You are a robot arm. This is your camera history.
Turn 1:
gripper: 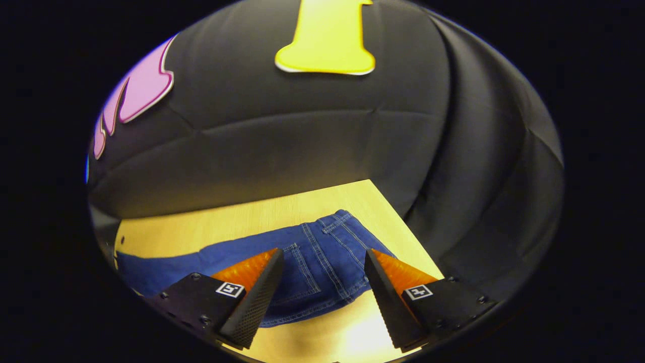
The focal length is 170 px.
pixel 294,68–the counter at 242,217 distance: 371 millimeters
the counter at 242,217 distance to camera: 349 millimeters
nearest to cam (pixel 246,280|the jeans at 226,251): pixel 246,280
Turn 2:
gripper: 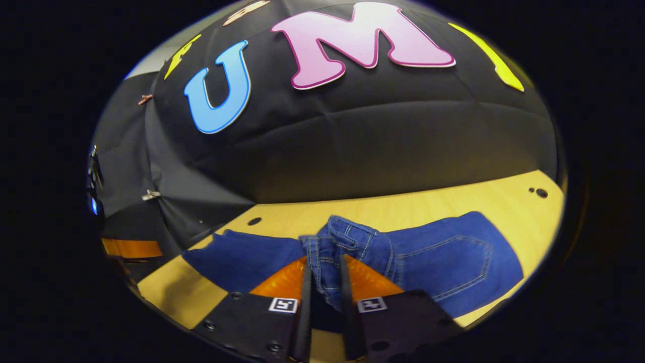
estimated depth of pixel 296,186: 463 millimeters
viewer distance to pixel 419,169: 318 millimeters
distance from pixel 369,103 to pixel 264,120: 252 millimeters
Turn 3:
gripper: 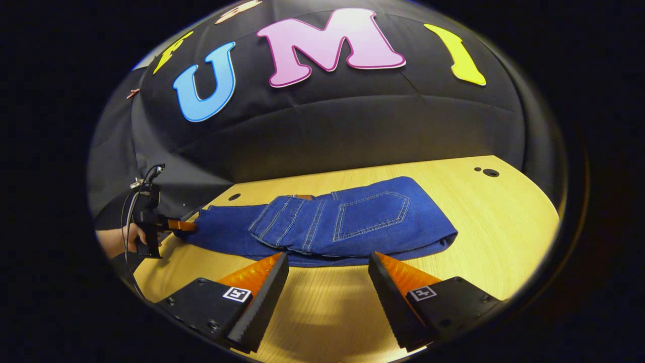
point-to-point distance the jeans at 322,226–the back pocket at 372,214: 87 millimeters
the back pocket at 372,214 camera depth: 254 millimeters
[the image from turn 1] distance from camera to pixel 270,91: 211 millimeters
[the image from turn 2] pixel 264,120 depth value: 352 millimeters
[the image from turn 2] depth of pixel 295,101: 306 millimeters
